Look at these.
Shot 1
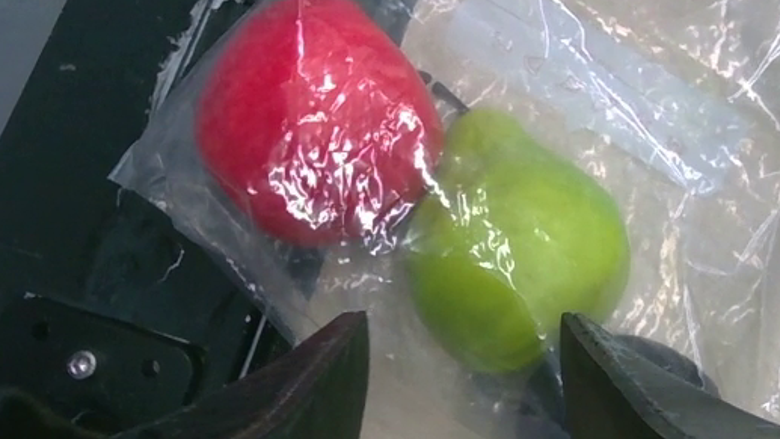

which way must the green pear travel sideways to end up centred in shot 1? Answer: Left
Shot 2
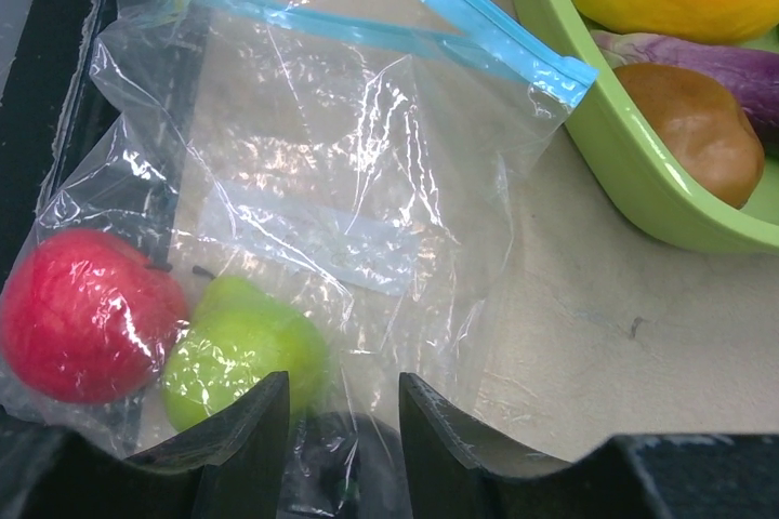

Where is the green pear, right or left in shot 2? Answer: Left
